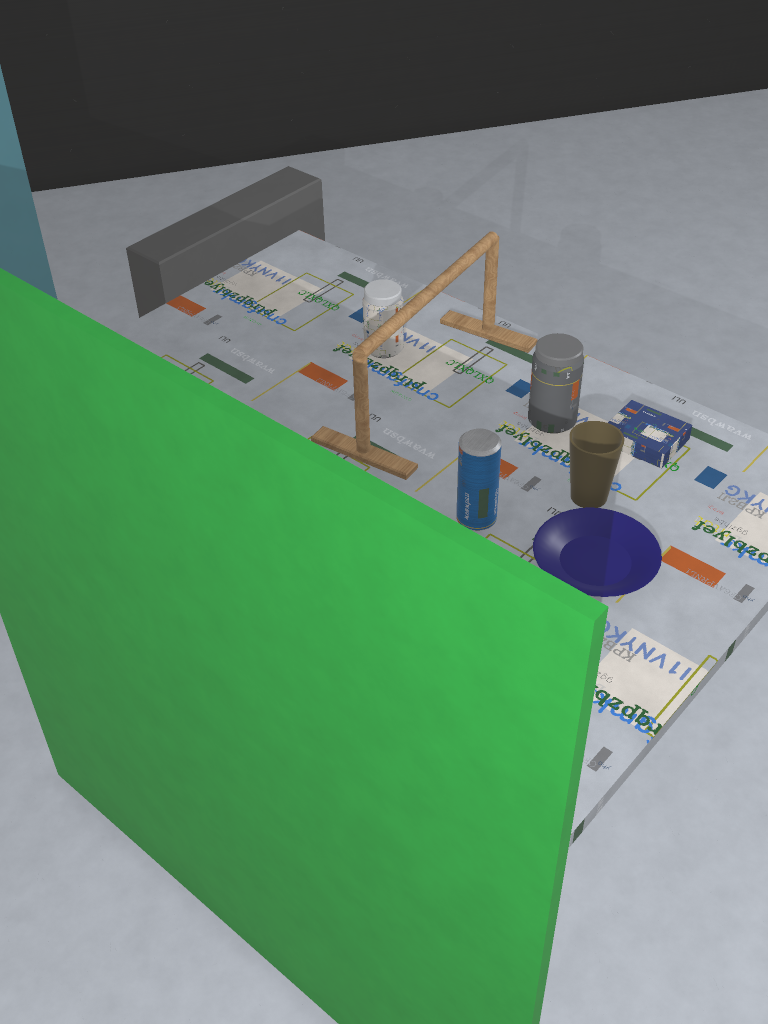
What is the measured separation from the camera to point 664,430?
160.0cm

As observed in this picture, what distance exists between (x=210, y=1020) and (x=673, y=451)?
47.24 inches

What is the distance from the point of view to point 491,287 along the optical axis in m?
1.76

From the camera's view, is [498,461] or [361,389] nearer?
[498,461]

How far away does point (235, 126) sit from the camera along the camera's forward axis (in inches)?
163.61

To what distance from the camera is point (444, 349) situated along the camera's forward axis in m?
1.80

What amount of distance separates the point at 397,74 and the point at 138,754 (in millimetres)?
3100

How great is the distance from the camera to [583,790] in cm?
120.3

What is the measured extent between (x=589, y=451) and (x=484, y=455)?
0.19 metres

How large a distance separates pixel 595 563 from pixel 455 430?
0.32 meters

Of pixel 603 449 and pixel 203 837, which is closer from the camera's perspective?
pixel 603 449

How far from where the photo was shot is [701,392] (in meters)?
3.16

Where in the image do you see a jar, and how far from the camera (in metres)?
(555, 383), 1.577 metres

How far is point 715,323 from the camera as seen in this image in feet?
11.18

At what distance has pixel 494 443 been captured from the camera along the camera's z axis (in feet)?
4.65

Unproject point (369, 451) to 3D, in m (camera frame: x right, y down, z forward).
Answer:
(-0.020, -0.084, 1.603)

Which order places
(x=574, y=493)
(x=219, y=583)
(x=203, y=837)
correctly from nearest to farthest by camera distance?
(x=219, y=583), (x=574, y=493), (x=203, y=837)

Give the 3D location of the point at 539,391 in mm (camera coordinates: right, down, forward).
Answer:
(216, -168, 1600)
